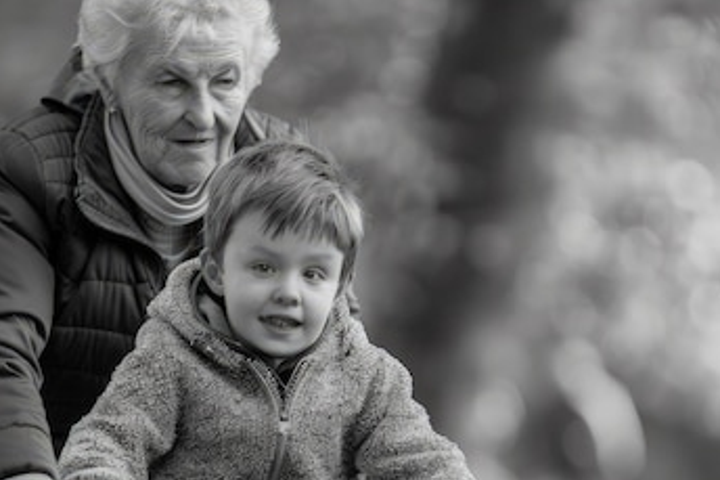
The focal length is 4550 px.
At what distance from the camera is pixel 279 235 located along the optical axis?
6.73m

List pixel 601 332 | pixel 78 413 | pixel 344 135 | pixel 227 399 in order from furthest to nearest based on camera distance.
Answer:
pixel 601 332 > pixel 344 135 > pixel 78 413 > pixel 227 399

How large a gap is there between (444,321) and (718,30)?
261cm

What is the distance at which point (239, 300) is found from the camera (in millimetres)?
6817

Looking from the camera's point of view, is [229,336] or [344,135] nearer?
[229,336]

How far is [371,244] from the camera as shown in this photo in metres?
21.9

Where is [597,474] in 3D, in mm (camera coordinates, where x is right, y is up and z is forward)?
(1411, -1393, 26974)

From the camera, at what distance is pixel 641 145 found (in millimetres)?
25564

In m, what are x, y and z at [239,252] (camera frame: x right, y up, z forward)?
(-0.18, -0.02, 6.81)

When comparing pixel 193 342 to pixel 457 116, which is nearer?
pixel 193 342

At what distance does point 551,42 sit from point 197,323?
1600cm

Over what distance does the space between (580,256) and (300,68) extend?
4.84 m

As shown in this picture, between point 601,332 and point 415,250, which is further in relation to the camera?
point 601,332

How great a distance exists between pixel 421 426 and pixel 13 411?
643 mm

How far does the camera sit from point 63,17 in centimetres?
2161

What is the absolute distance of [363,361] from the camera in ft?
23.5

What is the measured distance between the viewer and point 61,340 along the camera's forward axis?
26.2ft

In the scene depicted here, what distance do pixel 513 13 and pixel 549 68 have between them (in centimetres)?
39

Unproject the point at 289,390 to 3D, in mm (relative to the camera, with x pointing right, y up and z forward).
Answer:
(-107, -231, 6969)

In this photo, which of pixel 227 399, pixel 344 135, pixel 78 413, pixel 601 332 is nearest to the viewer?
pixel 227 399

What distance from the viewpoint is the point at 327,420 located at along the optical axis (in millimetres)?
7003

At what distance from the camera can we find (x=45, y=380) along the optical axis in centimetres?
810

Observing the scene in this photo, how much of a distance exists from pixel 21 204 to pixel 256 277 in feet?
3.84
